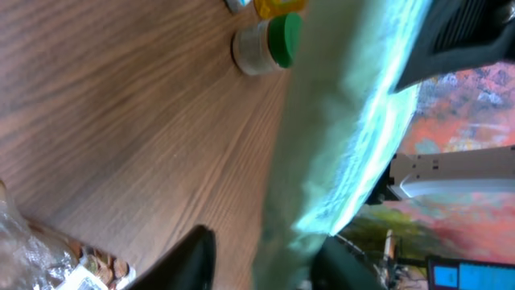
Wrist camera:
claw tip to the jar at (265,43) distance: 279mm
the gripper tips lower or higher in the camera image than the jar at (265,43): lower
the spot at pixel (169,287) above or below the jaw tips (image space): below
